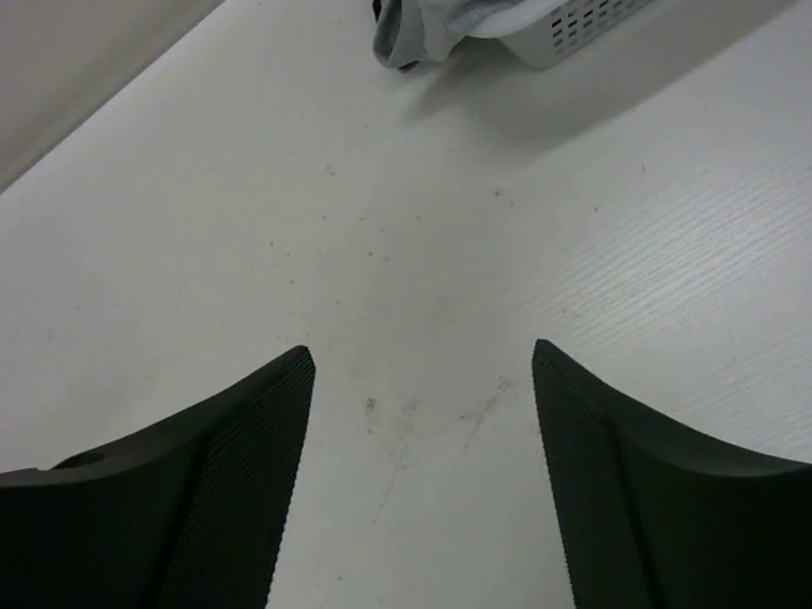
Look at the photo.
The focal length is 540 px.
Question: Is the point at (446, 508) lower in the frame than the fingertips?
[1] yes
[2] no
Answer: [1] yes

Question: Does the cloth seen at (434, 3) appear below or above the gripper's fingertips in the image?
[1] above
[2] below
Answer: [1] above

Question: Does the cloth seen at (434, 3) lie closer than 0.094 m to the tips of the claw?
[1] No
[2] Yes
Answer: [1] No

